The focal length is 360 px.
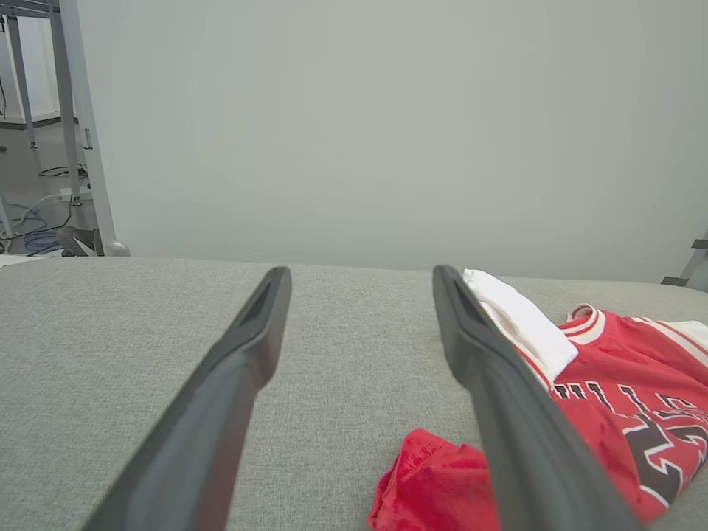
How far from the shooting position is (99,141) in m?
0.600

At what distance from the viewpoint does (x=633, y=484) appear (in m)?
0.185

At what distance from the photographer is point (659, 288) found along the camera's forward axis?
22.40 inches

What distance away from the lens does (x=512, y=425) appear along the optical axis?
2.51 inches

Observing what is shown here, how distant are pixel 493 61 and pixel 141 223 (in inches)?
27.03

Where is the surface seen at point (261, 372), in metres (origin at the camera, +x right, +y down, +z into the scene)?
(-0.021, 0.024, 0.081)

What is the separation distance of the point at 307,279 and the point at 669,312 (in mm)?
488

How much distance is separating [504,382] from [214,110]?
0.638 m

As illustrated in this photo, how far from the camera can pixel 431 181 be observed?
65.5 cm

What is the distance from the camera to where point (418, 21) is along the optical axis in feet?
1.728

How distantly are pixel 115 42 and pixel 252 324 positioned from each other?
2.181ft

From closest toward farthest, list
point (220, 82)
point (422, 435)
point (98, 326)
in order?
point (422, 435), point (98, 326), point (220, 82)

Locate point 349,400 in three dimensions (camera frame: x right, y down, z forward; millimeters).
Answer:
(-3, 102, 277)

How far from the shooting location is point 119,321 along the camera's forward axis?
32.4 centimetres

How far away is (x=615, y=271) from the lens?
0.765 meters

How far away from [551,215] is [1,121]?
303.0cm

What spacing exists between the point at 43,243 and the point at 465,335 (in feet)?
4.790

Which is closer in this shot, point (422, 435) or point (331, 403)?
point (422, 435)

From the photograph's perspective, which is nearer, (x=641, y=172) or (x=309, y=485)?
(x=309, y=485)

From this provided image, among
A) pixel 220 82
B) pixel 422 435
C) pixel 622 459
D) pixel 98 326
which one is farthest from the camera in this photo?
pixel 220 82

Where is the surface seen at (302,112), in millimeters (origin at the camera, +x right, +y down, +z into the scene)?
(-85, -254, 588)

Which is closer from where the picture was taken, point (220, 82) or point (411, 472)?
point (411, 472)

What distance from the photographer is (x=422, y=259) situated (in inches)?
28.95
